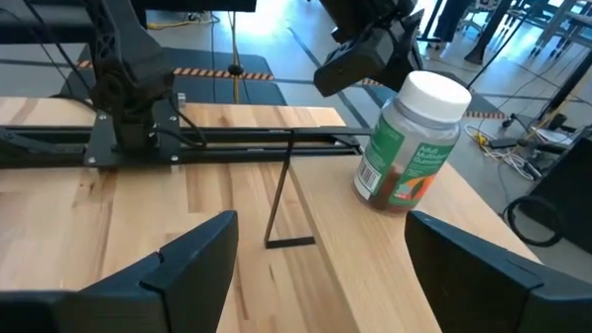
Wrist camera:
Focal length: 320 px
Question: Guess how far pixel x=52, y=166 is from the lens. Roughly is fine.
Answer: 44 cm

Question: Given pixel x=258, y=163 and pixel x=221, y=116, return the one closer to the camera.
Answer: Pixel x=258, y=163

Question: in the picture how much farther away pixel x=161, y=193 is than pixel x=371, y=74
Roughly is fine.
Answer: 23 cm

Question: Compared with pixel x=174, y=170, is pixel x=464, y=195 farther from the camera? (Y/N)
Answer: N

